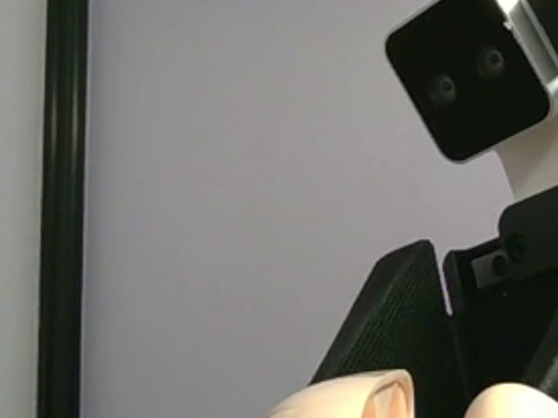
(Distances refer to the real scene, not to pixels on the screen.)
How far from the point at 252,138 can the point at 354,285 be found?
0.579 ft

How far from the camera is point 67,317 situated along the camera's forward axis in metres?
0.950

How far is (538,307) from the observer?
22.2 cm

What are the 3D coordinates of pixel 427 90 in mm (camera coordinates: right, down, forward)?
(40, -32, 239)

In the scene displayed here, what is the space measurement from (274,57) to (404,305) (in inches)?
26.24

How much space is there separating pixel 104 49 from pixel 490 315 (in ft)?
2.613

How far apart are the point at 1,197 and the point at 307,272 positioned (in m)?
0.300

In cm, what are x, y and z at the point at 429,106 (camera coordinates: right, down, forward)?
(4.1, -2.8, 24.0)

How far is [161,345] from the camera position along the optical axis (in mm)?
910

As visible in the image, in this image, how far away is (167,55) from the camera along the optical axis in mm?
931

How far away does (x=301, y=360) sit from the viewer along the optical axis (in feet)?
2.723

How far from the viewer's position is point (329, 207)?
828 millimetres

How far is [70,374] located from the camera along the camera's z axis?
0.945 m

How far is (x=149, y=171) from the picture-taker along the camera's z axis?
36.73 inches

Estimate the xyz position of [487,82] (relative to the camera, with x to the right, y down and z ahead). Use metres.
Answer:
(0.054, -0.033, 0.226)

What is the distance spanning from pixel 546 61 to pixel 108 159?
777mm

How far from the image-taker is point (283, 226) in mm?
851

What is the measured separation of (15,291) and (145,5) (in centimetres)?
30.8
